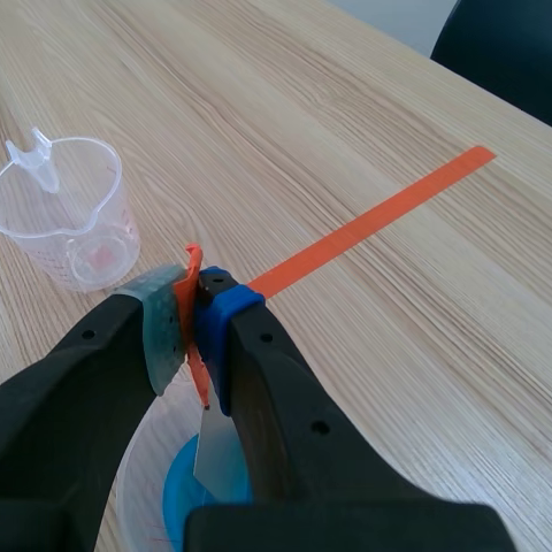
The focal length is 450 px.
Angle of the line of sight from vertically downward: 32°
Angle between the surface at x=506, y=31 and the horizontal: 75°
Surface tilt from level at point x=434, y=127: 0°
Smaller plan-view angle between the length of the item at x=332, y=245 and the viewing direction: 59°
